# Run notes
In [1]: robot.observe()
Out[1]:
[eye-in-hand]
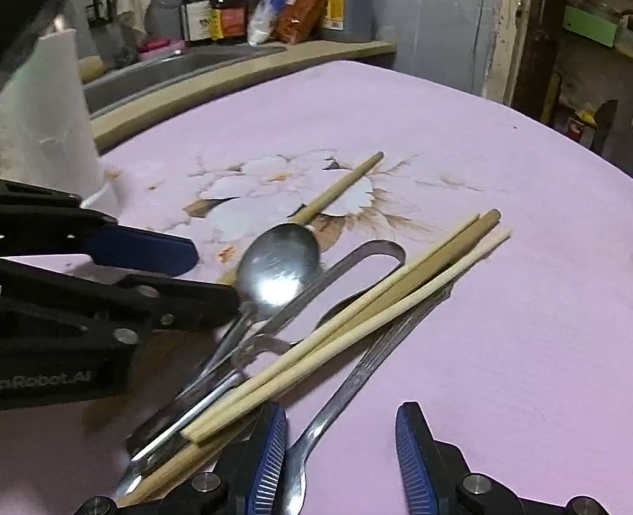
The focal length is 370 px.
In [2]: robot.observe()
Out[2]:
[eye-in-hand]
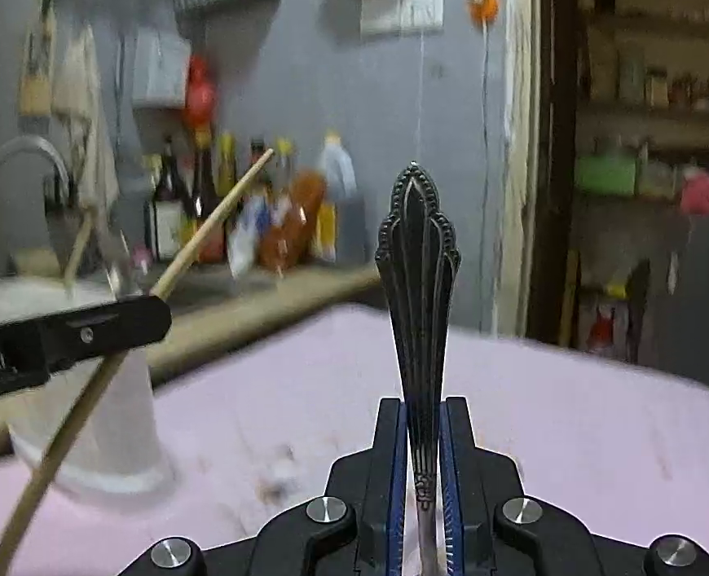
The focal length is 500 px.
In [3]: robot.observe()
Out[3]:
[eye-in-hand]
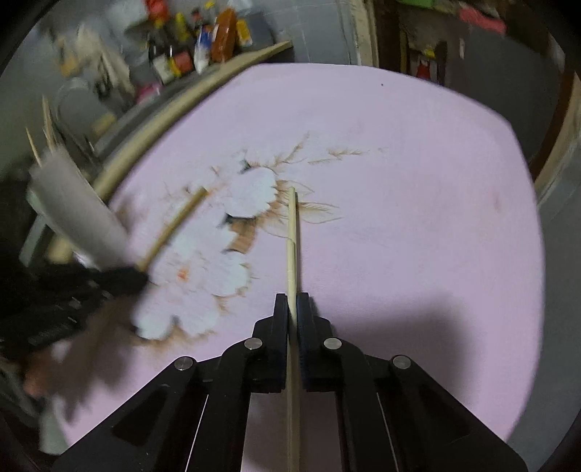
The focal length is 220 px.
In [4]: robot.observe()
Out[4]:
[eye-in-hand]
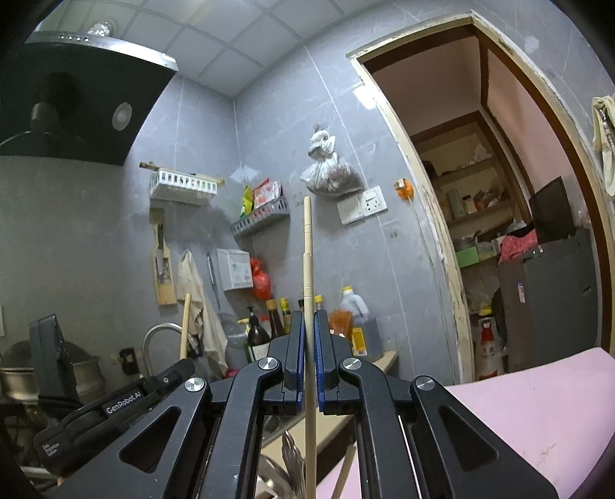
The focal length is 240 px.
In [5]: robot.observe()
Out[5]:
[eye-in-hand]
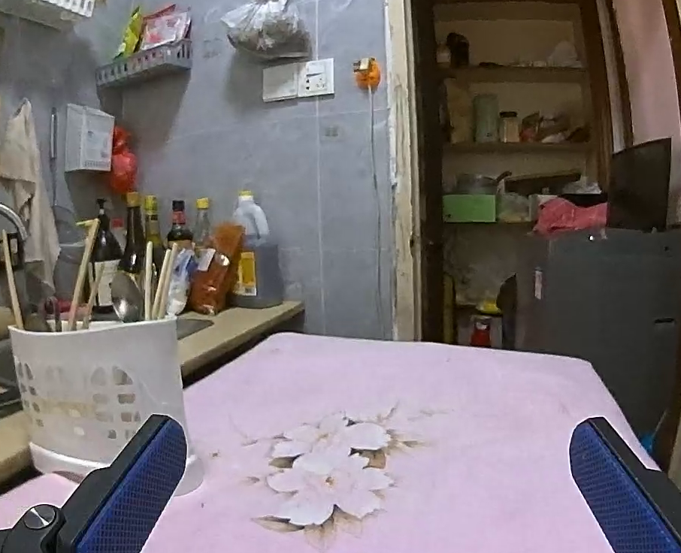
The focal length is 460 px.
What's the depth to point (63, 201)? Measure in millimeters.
970 mm.
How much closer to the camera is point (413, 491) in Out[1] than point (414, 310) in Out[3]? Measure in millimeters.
25 mm.
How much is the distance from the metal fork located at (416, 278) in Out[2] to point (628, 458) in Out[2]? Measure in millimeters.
304 mm.
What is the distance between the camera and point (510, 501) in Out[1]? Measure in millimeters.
56 mm.
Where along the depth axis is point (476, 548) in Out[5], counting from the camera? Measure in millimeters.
234 mm.
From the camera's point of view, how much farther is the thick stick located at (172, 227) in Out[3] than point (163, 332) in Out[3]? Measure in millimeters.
43 mm.
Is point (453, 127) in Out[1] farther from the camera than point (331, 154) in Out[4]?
No.
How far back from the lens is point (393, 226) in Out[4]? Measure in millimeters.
728 mm.
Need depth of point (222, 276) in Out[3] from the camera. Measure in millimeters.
145 mm.
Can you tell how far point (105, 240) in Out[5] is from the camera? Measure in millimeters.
973 mm.
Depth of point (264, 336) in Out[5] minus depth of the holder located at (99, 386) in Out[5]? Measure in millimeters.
584 mm.
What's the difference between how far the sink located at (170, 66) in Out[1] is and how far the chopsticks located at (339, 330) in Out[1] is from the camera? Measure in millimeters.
610 mm.
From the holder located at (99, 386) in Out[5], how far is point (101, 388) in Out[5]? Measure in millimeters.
2 mm.
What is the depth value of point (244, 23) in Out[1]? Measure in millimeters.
714 mm.
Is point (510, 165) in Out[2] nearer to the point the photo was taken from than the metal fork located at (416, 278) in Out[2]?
No.
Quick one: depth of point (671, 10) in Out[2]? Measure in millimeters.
1548 mm.
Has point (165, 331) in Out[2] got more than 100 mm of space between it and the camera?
Yes.
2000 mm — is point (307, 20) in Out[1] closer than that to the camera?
Yes.
